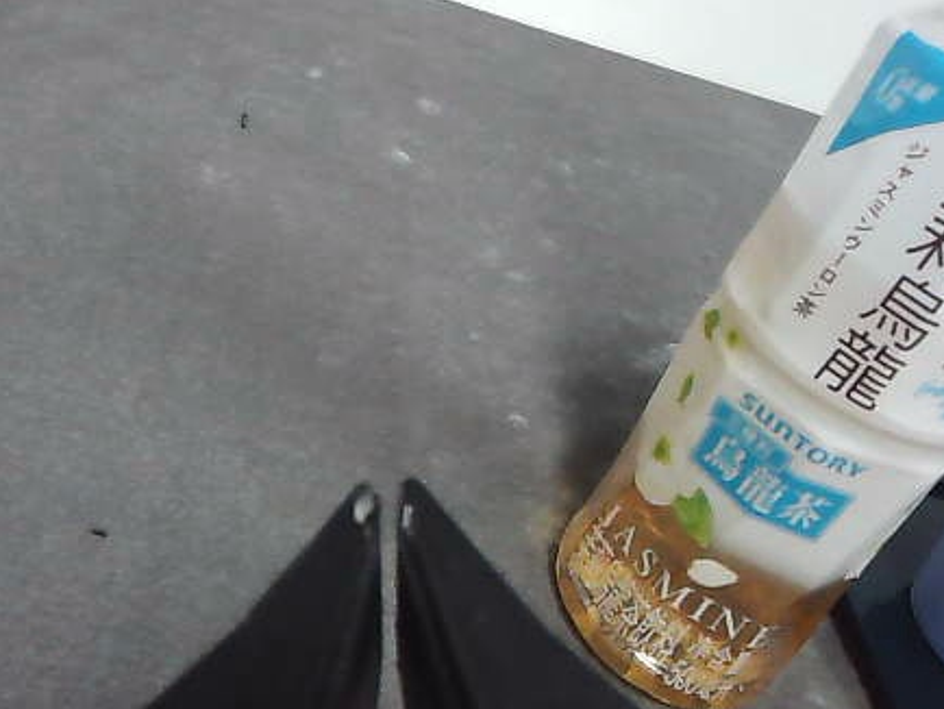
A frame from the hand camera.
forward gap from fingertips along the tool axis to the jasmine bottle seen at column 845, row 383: 8.1cm
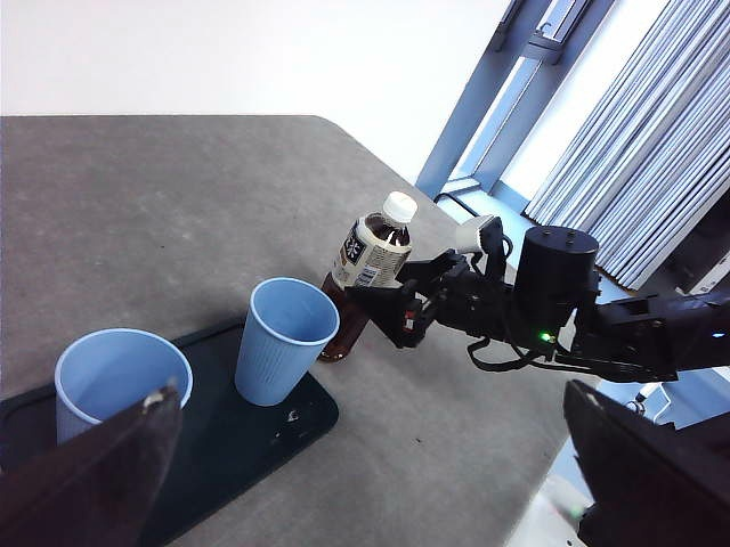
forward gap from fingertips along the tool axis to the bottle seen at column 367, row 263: 38.4cm
